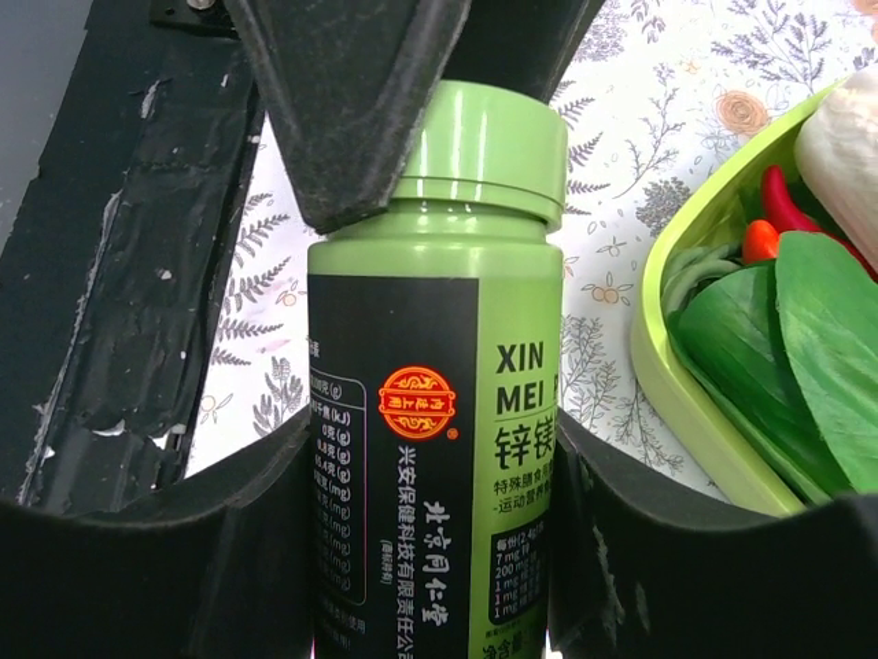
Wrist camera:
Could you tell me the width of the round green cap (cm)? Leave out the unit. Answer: 1.7
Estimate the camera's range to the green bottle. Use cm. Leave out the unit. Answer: 8.1
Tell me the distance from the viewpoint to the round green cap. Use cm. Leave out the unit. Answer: 8.1
